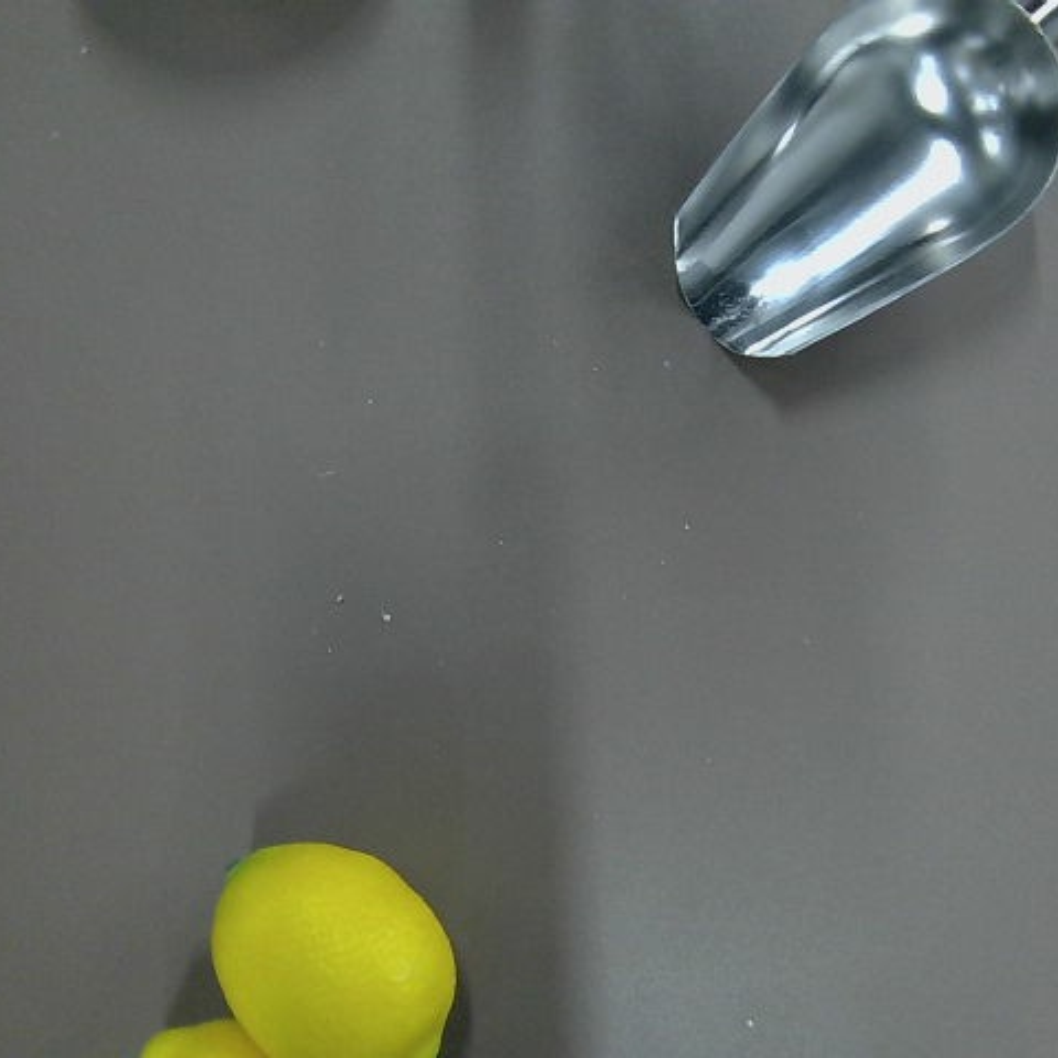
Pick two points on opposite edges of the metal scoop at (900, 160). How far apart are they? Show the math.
Real size ≈ 9.5 cm
Edge pixels: (793, 65), (992, 242)
Size in pixels = √((992 - 793)² + (242 - 65)²) = 266 px
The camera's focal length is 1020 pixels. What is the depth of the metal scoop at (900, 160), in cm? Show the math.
Distance from the camera = focal length × real size / size in pixels = 1020 × 9.5 / 266 = 36.4 cm
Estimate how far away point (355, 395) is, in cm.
39.1
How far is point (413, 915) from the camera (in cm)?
33.7
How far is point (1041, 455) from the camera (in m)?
0.38
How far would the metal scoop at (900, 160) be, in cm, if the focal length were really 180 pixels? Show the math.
Distance from the camera = focal length × real size / size in pixels = 180 × 9.5 / 266 = 6.4 cm
